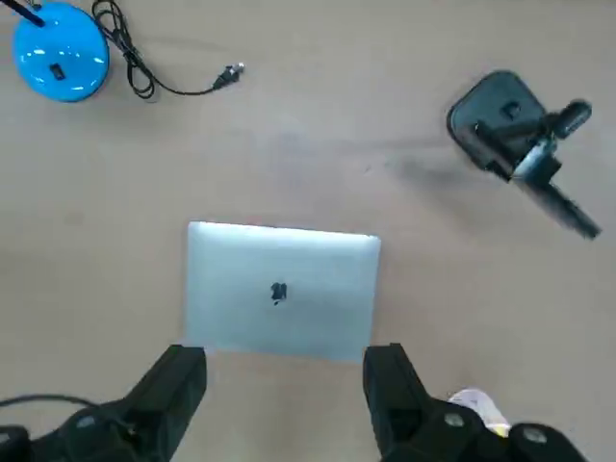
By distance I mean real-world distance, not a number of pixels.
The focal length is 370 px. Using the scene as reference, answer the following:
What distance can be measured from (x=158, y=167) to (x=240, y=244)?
6.96 inches

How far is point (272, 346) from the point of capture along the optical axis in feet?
2.02

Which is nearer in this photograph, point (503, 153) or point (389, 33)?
point (503, 153)

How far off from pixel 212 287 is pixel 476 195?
1.459ft

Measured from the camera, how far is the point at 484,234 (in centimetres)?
59.0

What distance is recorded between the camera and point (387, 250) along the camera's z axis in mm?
597

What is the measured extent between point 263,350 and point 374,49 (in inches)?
19.91

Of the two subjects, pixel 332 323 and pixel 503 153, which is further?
pixel 332 323

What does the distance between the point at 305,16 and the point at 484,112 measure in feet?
0.98

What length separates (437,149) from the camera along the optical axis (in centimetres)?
57.2

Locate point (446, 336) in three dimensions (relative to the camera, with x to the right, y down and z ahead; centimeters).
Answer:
(22.4, 16.8, 61.6)

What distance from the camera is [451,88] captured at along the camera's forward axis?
559mm

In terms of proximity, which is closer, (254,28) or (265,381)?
(254,28)

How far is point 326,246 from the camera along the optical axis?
0.59 metres

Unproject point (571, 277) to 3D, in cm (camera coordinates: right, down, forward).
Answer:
(42.1, 6.9, 59.7)

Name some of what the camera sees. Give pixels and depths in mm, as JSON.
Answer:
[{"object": "silver laptop", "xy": [280, 288], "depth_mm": 599}, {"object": "stand", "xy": [496, 119], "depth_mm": 548}]

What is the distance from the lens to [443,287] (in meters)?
0.60

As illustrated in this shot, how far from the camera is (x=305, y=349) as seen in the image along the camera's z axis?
0.62 metres
